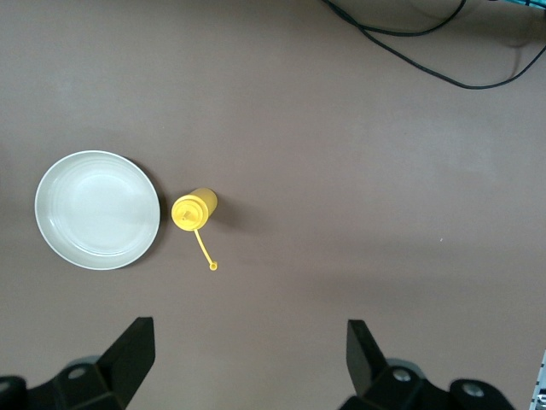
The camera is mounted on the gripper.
How far off is the point at column 328, row 143 from whoever took this picture? Answer: 569 mm
Depth reading at the point at column 185, row 117? Answer: 547 mm
How far is it from the point at column 435, row 215 over to the point at column 391, row 367? Answer: 556 mm
Tell me how far into the scene the point at column 503, row 378 sits, measured from the camera. Answer: 663 mm
